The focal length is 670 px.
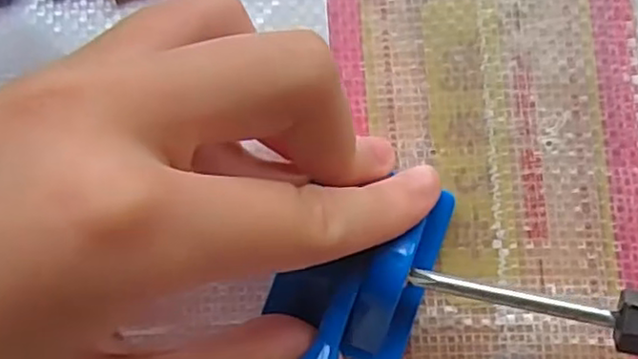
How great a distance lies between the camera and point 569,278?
154 millimetres

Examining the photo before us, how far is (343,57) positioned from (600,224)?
0.074 m

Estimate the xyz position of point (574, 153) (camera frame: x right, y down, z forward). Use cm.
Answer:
(6.2, -0.6, 15.7)

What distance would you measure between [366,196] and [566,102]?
5.9 cm

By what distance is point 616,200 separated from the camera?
154 millimetres

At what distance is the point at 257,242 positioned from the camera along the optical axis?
11.6 centimetres

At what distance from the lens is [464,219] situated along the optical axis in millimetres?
160

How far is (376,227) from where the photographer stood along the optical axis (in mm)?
136

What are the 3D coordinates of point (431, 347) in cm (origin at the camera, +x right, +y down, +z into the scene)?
(2.7, 4.0, 15.8)

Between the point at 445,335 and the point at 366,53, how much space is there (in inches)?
2.81

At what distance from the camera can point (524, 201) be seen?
0.518 feet

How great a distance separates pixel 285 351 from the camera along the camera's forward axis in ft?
0.473

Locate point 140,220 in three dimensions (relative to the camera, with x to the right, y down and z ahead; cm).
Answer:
(-2.6, 0.6, 10.1)

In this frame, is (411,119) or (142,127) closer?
(142,127)

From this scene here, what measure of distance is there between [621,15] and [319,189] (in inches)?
3.46

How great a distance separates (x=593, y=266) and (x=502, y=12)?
65 millimetres

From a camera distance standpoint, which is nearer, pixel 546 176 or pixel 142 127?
pixel 142 127

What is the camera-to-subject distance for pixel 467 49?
162 mm

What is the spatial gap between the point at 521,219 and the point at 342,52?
0.196 ft

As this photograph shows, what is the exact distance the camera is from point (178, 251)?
10.6 cm
